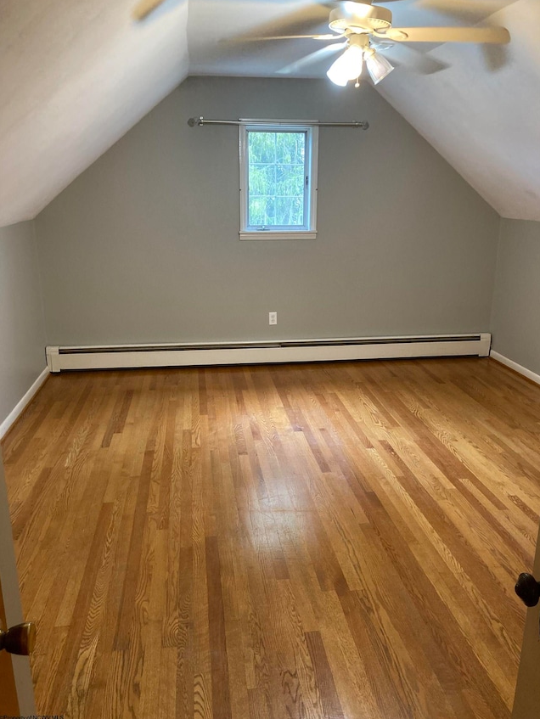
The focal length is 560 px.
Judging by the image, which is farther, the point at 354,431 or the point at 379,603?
the point at 354,431

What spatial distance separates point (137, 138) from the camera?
416cm

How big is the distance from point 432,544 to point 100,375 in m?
2.99

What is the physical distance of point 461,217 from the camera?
4.66 m

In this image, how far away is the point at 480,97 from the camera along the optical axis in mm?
3297

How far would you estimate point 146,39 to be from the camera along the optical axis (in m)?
2.53

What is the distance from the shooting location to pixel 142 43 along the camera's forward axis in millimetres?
2531

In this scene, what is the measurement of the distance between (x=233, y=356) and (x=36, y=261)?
1684mm

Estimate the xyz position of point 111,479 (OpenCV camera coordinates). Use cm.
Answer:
(-82, 62, 291)

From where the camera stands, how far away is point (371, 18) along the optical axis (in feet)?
7.71

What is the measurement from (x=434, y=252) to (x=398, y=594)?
10.8 ft

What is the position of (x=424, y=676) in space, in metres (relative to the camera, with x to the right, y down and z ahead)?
(0.48, 0.98, 1.74)

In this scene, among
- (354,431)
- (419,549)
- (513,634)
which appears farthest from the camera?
(354,431)

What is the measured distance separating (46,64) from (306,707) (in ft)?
7.32

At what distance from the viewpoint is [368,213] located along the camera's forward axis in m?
4.55

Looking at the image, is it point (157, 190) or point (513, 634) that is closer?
point (513, 634)

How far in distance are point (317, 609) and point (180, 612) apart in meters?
0.49

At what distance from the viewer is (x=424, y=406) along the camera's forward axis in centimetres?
390

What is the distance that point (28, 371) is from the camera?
3961mm

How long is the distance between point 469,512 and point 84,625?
5.66ft

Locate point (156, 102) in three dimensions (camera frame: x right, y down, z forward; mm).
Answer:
(-815, -1849, 4027)

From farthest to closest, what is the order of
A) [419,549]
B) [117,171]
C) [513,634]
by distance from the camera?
[117,171], [419,549], [513,634]
